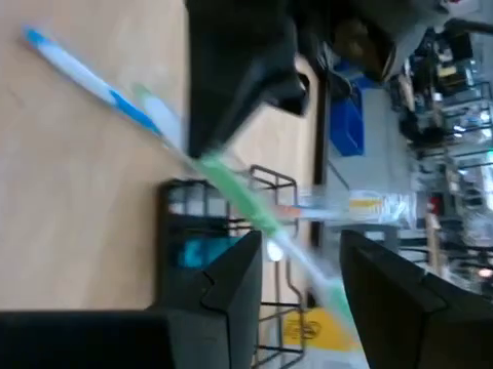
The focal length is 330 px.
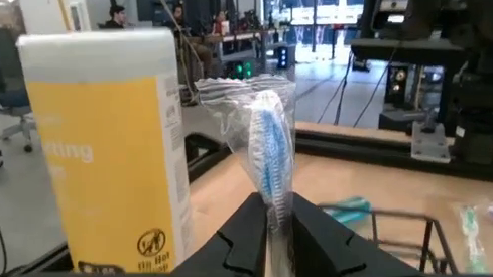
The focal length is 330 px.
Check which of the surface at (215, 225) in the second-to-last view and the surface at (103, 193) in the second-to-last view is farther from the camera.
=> the surface at (215, 225) in the second-to-last view
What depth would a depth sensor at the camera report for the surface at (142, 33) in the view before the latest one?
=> 0.311 m
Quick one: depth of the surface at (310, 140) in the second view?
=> 0.568 m
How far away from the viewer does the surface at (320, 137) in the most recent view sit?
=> 0.584 m
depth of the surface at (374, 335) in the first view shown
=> 0.078 m
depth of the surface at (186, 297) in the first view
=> 0.063 m
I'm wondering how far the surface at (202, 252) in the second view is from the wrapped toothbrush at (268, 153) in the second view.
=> 0.042 m
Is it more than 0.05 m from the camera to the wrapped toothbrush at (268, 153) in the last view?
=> yes
